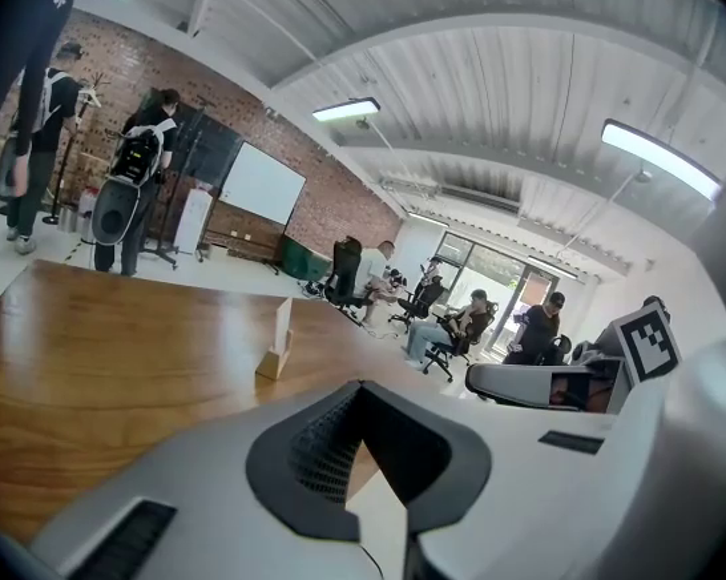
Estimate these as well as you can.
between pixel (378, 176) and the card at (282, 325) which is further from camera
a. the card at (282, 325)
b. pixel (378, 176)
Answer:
b
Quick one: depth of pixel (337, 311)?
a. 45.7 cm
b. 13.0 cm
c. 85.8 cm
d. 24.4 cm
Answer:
c
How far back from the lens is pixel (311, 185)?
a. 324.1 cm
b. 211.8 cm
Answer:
a
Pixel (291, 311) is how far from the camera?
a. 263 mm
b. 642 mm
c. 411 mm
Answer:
b
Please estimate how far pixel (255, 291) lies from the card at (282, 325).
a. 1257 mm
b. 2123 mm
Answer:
b
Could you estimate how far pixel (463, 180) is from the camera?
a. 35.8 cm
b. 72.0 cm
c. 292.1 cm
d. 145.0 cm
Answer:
c
